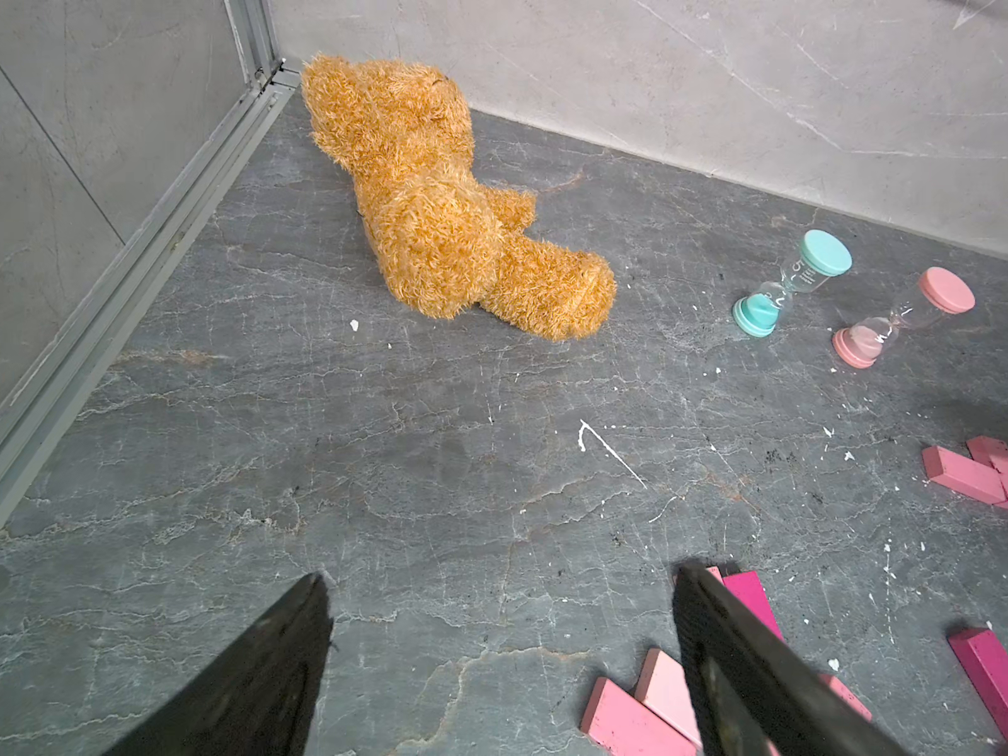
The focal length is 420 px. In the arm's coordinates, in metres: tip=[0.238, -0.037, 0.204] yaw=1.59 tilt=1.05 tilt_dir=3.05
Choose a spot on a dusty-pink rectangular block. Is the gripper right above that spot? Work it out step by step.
Dusty-pink rectangular block: at (661, 691)
Where the gripper would land: (446, 633)
Error right in the image ≈ 0.131 m
Error up in the image ≈ -0.028 m
Image right, in the arm's axes = (cos(yaw), sin(yaw)) = (cos(1.59), sin(1.59)) = (-0.019, 1.000)
Image up, in the arm's axes = (-sin(yaw), cos(yaw)) = (-1.000, -0.019)
Move = error right × image right + error up × image up = 0.131 × (-0.019, 1.000) + (-0.028) × (-1.000, -0.019) = (0.026, 0.132) m
Goal = tip + move = (0.238, -0.037) + (0.026, 0.132) = (0.264, 0.095) m
Length of the move = √(0.026² + 0.132²) = 0.135 m
Lined up (within 0.02 m)? 0.135 ≥ 0.02, so no
